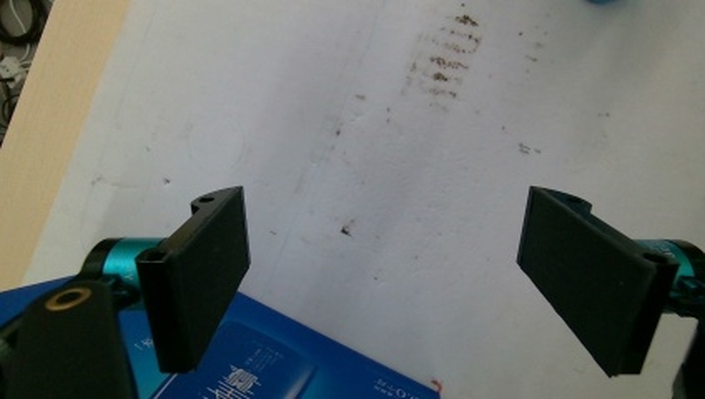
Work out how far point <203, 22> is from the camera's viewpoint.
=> 29.4 cm
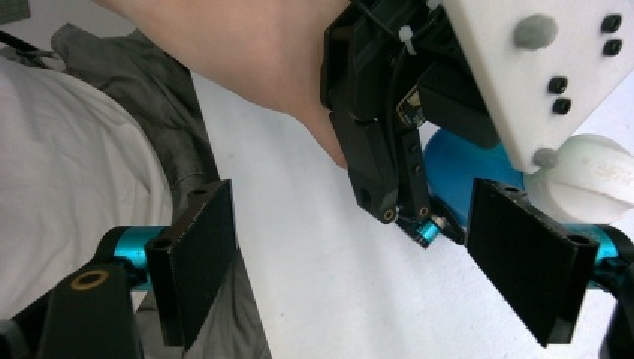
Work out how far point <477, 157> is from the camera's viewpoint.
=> 15.3 cm
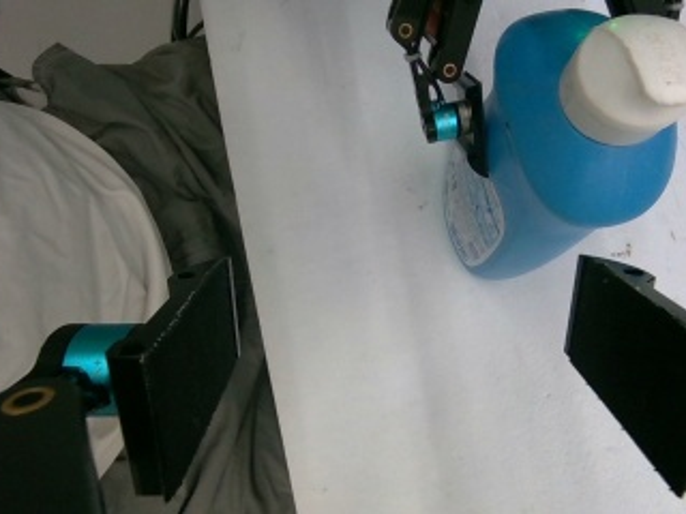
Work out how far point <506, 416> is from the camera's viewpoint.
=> 28.9 cm
